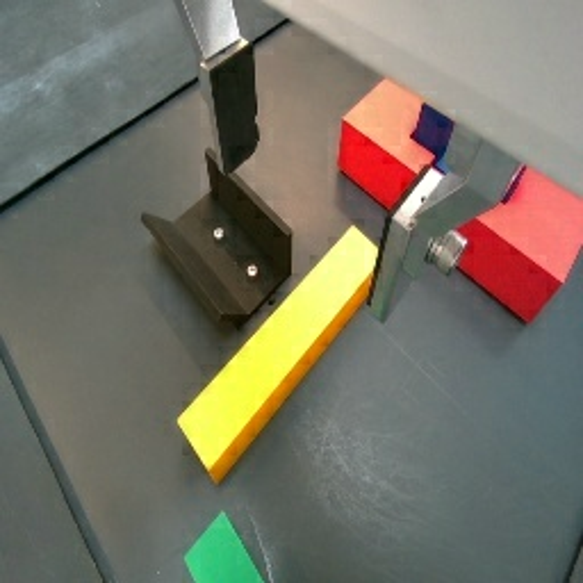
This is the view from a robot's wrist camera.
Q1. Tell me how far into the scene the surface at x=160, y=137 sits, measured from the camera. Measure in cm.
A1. 44.3 centimetres

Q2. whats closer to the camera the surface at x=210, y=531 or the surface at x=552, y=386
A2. the surface at x=210, y=531

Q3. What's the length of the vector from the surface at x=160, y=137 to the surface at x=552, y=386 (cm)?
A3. 46.0 centimetres

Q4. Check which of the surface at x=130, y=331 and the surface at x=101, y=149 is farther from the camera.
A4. the surface at x=101, y=149

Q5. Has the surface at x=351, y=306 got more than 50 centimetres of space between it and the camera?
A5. no

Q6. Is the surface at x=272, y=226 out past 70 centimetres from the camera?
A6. no

